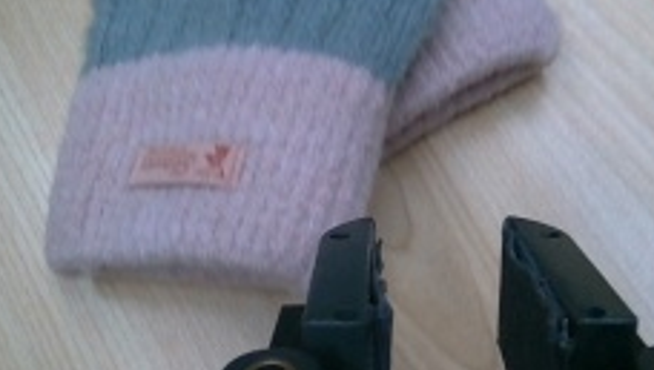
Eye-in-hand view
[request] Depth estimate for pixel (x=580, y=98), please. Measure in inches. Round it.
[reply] 6 inches, roughly.
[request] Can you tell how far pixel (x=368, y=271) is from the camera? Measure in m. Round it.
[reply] It's 0.08 meters away.
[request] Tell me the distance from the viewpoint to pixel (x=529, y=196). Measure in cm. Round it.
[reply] 15 centimeters.
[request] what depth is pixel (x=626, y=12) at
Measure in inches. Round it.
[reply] The depth is 7 inches.
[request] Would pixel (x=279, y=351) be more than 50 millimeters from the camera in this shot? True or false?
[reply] True.
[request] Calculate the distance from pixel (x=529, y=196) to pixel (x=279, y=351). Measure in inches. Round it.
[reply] It comes to 4 inches.
